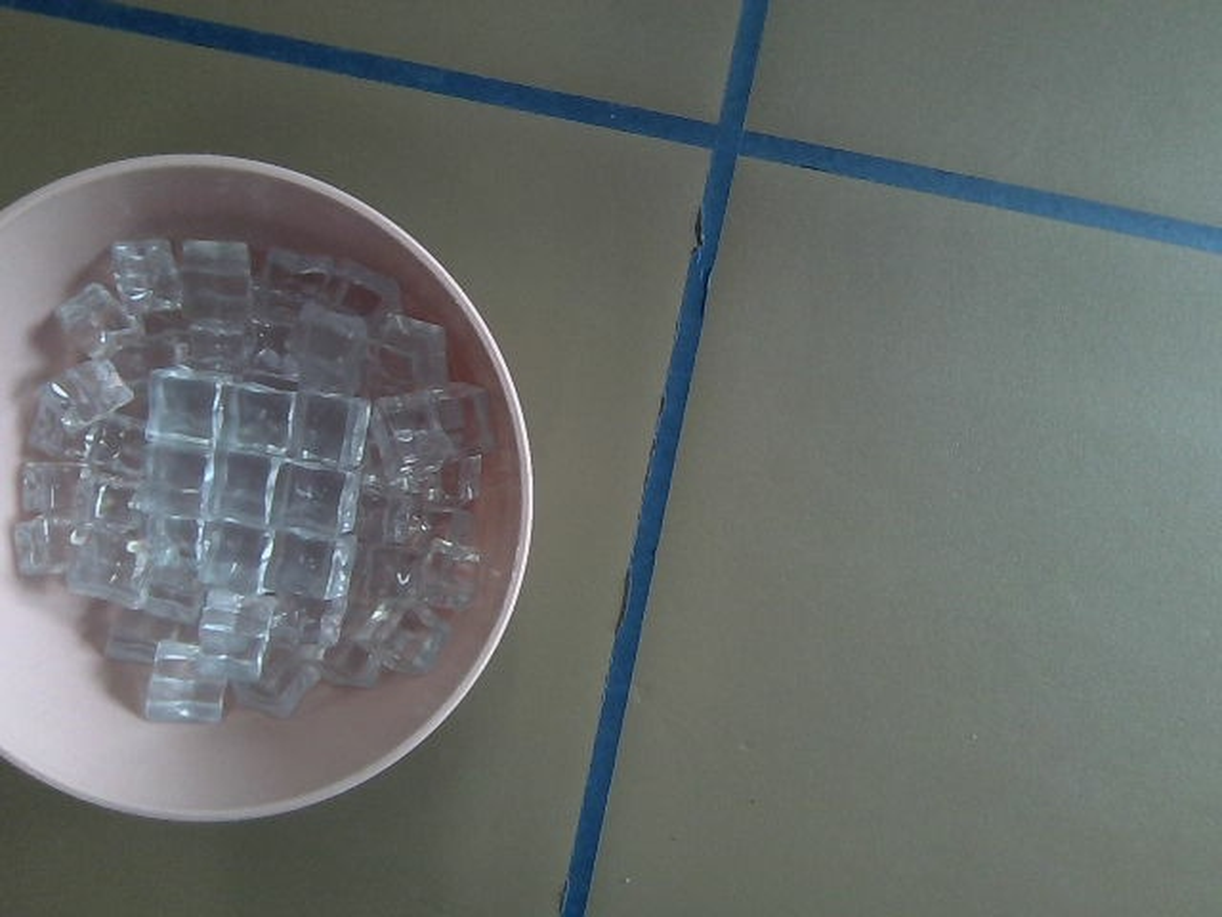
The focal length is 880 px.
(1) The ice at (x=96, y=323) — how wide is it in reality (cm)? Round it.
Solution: Around 2 centimetres across.
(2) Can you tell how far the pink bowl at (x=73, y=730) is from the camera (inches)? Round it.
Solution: I'd estimate 11 inches.
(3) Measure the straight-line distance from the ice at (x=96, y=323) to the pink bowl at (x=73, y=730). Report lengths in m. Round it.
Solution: I get 0.14 metres.
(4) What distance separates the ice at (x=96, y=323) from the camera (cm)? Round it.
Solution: Its depth is about 31 centimetres.
